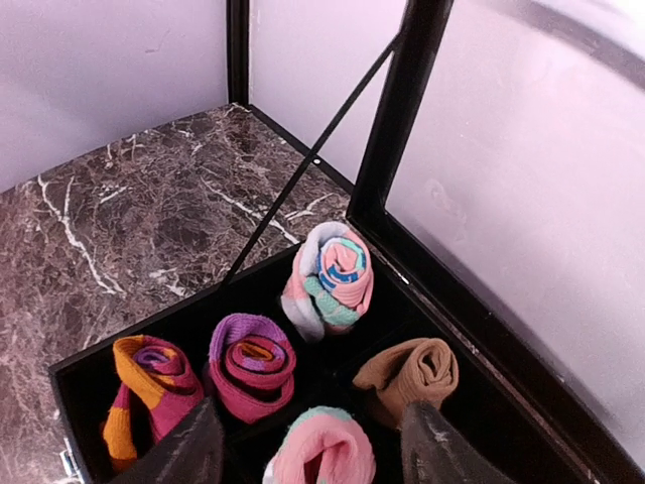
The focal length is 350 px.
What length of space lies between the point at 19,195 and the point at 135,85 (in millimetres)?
249

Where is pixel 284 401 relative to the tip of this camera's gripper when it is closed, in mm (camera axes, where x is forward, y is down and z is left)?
(82, 35, 16)

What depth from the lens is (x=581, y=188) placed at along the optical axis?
8.38 inches

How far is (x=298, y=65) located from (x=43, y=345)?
0.453m

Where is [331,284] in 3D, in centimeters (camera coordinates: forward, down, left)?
(20.6, 2.5, -1.1)

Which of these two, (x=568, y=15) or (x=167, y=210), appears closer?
(x=568, y=15)

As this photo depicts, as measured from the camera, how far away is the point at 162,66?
0.476 metres

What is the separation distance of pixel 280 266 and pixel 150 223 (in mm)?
194

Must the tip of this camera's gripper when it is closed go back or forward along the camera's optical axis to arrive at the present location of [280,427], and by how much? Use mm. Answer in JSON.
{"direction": "forward", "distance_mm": 95}

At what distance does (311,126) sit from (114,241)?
0.303 metres

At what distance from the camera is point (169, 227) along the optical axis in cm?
35.3

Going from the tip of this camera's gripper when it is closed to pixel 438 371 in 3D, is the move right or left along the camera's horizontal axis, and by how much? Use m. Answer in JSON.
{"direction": "right", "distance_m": 0.071}

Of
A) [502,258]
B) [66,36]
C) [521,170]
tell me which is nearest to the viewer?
[521,170]

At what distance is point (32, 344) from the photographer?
240 millimetres

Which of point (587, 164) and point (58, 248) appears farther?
point (58, 248)

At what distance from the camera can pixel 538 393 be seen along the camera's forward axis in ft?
0.580

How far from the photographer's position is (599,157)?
191 millimetres

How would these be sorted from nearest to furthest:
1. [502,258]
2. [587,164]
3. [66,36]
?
[587,164], [502,258], [66,36]

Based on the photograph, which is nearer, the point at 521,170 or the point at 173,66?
the point at 521,170

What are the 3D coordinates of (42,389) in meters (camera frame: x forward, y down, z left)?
(0.216, 0.127, 0.233)

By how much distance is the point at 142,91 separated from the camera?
18.92 inches

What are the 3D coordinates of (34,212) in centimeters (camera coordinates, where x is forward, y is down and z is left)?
(34.6, -4.0, 36.1)

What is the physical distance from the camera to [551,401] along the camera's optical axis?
0.560ft

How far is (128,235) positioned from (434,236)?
13.31 inches

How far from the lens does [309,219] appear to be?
379 mm

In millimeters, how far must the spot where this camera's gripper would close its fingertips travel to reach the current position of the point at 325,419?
65

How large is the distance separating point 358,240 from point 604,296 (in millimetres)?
227
